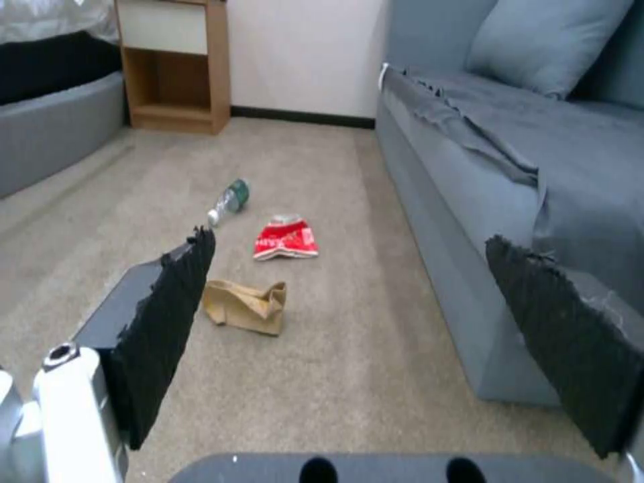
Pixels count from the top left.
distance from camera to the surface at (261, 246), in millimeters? 846 mm
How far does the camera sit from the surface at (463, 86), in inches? 40.5 in
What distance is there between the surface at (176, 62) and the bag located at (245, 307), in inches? 57.1 in
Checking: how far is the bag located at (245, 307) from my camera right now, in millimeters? 650 mm
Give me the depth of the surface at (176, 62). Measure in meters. 1.695 m
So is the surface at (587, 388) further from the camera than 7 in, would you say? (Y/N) N
